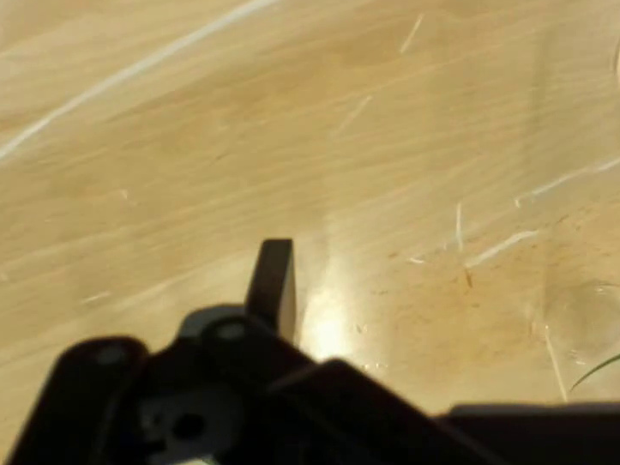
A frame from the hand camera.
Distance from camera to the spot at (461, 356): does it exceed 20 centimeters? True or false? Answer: true
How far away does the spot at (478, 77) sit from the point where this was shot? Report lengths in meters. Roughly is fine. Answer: 0.28
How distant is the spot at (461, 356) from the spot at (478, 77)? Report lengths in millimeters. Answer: 159
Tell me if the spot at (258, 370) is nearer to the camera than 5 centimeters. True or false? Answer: false
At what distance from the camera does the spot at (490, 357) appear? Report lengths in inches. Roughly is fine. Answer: 14
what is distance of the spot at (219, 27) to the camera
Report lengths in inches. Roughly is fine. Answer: 11
